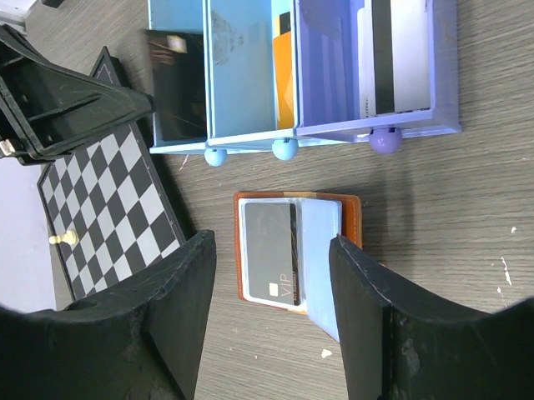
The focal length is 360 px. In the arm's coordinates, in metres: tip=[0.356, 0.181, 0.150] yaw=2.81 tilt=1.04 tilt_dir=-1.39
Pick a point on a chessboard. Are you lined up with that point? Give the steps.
Chessboard: pixel (108, 200)
Going straight down, the gripper lands at: (397, 220)
Offset right in the image ≈ -0.367 m
Offset up in the image ≈ 0.007 m
Image right, in the arm's axes = (cos(yaw), sin(yaw)) = (cos(2.81), sin(2.81)) = (-0.946, 0.326)
Image up, in the arm's axes = (-sin(yaw), cos(yaw)) = (-0.326, -0.946)
Move = offset right × image right + offset up × image up = -0.367 × (-0.946, 0.326) + 0.007 × (-0.326, -0.946) = (0.345, -0.126) m
Target = tip + move = (0.356, 0.181) + (0.345, -0.126) = (0.701, 0.055) m
Distance to move = √(0.345² + (-0.126)²) = 0.367 m
Lined up (within 0.02 m)? 0.367 ≥ 0.02, so no
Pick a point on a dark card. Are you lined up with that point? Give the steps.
Dark card: pixel (270, 217)
Going straight down, the gripper lands at: (397, 220)
Offset right in the image ≈ -0.105 m
Offset up in the image ≈ -0.002 m
Image right, in the arm's axes = (cos(yaw), sin(yaw)) = (cos(2.81), sin(2.81)) = (-0.946, 0.326)
Image up, in the arm's axes = (-sin(yaw), cos(yaw)) = (-0.326, -0.946)
Move = offset right × image right + offset up × image up = -0.105 × (-0.946, 0.326) + (-0.002) × (-0.326, -0.946) = (0.100, -0.032) m
Target = tip + move = (0.356, 0.181) + (0.100, -0.032) = (0.456, 0.149) m
Distance to move = √(0.100² + (-0.032)²) = 0.105 m
Lined up (within 0.02 m)? 0.105 ≥ 0.02, so no
